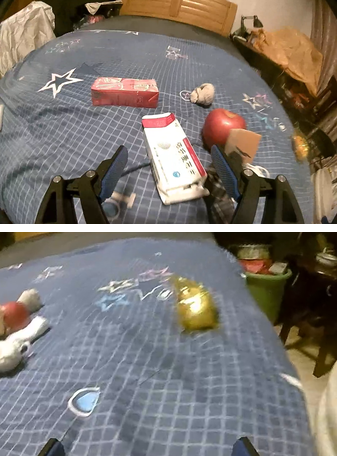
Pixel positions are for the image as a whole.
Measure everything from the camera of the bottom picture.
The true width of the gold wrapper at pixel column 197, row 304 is 4.7 centimetres.
